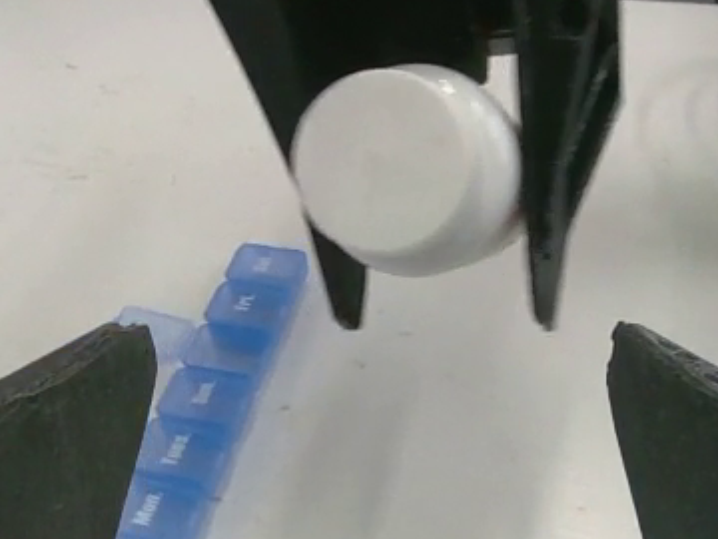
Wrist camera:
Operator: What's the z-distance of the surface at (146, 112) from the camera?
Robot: Looks like 56.5 centimeters.
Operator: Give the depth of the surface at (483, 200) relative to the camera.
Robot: 16.5 centimeters from the camera.
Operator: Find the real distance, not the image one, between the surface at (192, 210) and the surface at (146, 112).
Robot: Roughly 12.2 centimeters.
